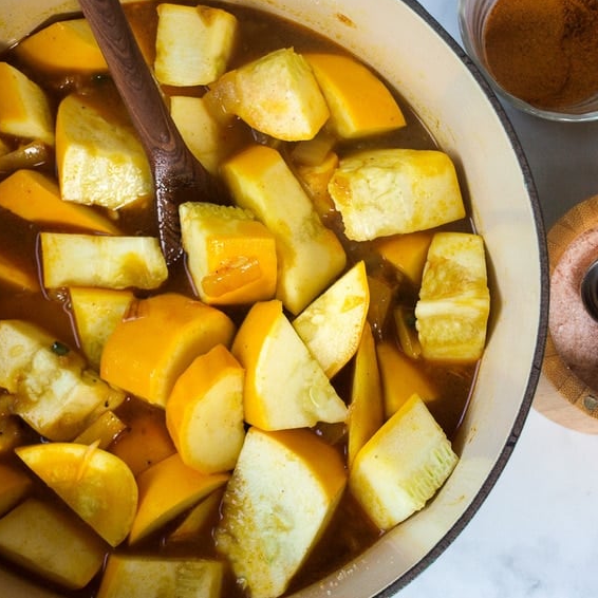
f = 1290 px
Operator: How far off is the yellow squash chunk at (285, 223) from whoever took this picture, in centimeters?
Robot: roughly 44.9 cm
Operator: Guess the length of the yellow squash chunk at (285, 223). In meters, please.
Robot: roughly 0.056 m
